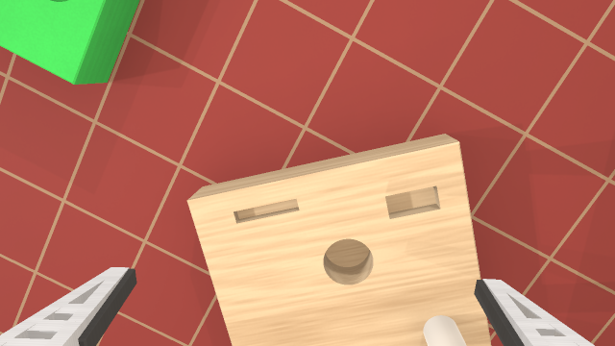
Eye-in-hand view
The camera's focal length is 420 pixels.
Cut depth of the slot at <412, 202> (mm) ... 7 mm
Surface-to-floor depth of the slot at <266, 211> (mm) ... 5 mm
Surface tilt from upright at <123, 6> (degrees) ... 0°
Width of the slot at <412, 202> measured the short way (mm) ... 9 mm
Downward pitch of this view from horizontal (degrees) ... 76°
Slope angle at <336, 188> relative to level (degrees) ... 0°
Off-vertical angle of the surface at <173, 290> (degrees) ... 90°
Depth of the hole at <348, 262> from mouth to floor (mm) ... 15 mm
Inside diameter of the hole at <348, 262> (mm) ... 19 mm
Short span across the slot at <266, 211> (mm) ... 5 mm
